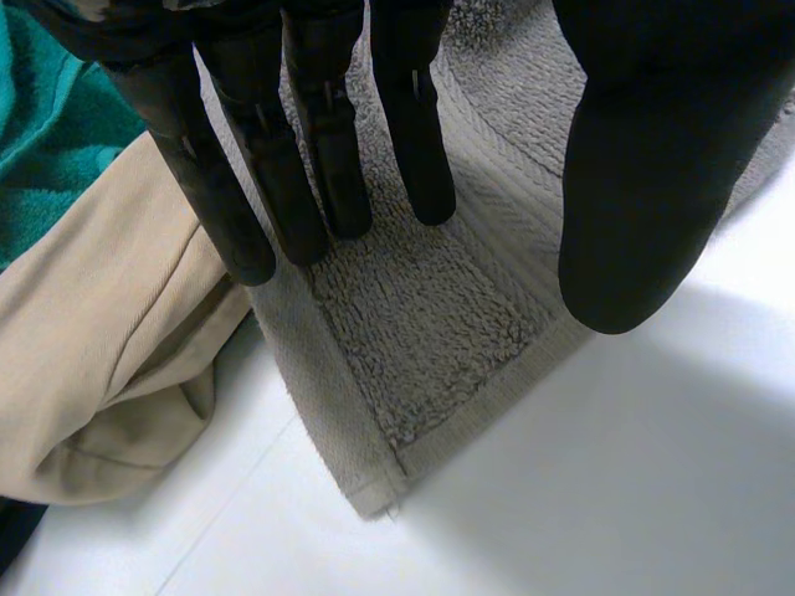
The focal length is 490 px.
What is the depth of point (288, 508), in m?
0.146
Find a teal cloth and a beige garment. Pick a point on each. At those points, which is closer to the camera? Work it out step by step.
Teal cloth: at (67, 123), depth: about 25.5 cm
Beige garment: at (122, 304), depth: about 14.7 cm
Comparison: 14.7 < 25.5
Closer: beige garment
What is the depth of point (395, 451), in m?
0.129
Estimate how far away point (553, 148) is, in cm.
15.8
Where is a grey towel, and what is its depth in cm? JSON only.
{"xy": [406, 340], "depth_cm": 14.2}
